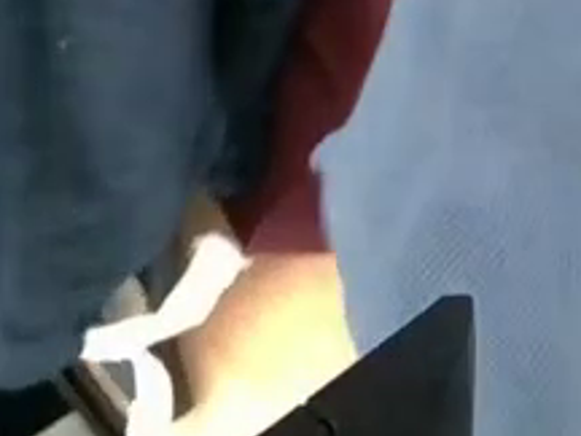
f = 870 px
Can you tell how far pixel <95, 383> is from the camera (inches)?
11.3 in

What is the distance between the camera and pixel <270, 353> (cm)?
24.8 cm

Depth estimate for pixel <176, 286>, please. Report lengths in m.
0.226 m

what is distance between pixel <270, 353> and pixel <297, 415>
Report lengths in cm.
17.3 cm

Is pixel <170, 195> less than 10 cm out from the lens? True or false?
False

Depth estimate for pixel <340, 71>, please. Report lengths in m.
0.200 m

